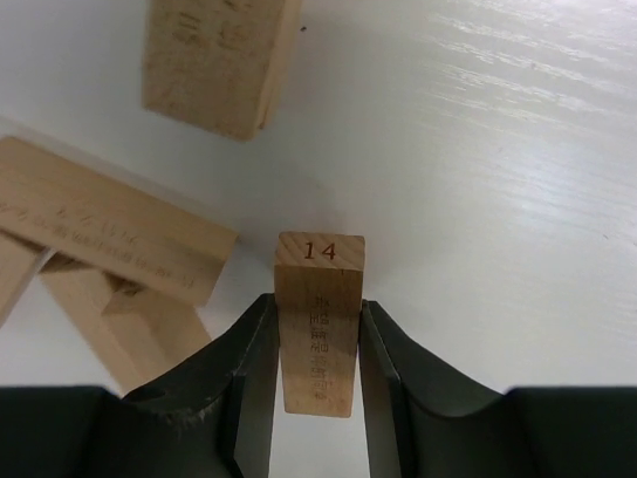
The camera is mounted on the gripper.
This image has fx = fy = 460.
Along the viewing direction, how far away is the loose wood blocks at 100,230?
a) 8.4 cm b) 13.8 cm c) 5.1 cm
b
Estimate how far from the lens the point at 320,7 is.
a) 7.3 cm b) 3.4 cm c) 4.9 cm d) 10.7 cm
d
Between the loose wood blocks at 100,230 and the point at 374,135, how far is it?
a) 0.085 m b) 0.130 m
a
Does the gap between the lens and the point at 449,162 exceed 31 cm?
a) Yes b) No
b
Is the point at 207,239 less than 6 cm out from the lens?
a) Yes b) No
b
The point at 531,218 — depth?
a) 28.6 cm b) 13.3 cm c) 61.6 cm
b
